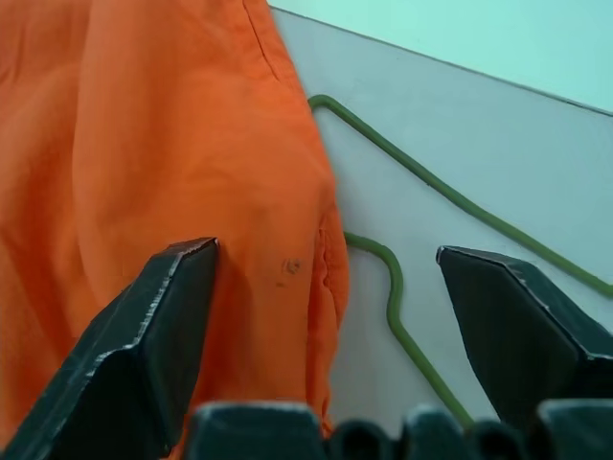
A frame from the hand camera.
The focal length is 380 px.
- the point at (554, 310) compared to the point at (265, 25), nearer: point at (554, 310)
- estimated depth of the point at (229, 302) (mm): 96
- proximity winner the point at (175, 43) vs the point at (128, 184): point at (128, 184)
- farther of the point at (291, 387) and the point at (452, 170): point at (452, 170)
